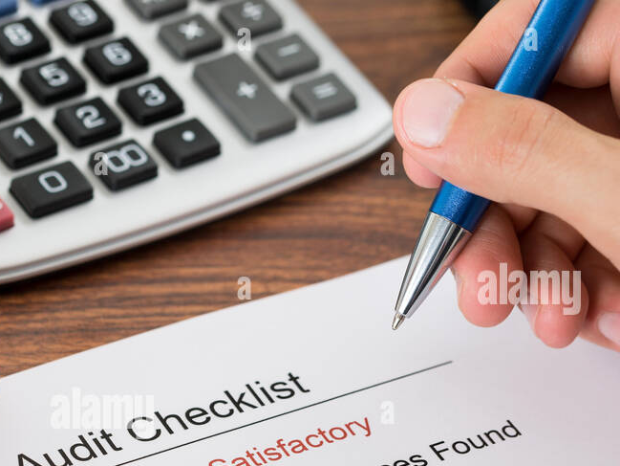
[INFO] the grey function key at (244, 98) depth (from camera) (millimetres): 353
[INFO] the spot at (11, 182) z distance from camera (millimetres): 335
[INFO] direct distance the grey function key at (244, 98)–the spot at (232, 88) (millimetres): 3
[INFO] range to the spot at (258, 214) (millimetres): 353
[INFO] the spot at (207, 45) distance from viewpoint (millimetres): 361
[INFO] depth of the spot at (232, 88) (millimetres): 355
